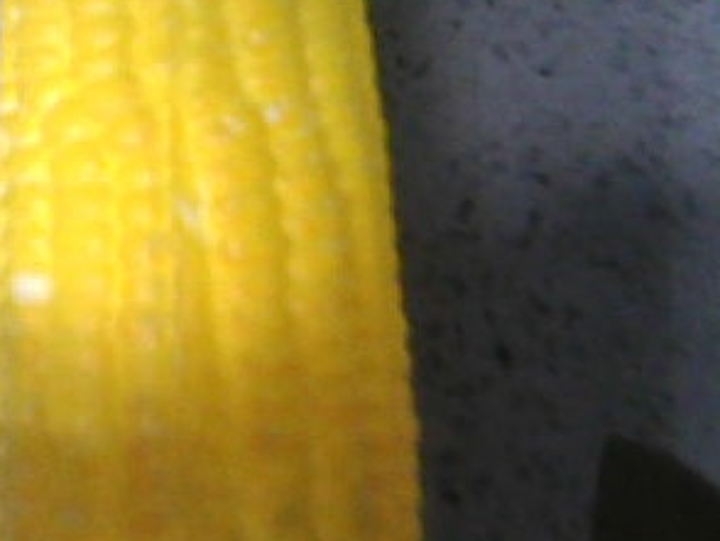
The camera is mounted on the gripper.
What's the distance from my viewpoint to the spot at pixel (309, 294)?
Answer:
That's 125 mm.
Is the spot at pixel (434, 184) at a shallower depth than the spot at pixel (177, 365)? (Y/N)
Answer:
N
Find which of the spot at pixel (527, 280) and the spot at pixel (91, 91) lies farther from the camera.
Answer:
Probably the spot at pixel (527, 280).
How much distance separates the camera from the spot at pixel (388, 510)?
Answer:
Somewhere near 128 mm.
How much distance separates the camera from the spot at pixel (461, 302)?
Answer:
Close to 171 mm.
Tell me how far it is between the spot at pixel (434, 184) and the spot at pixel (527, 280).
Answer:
Around 19 mm, point to point.
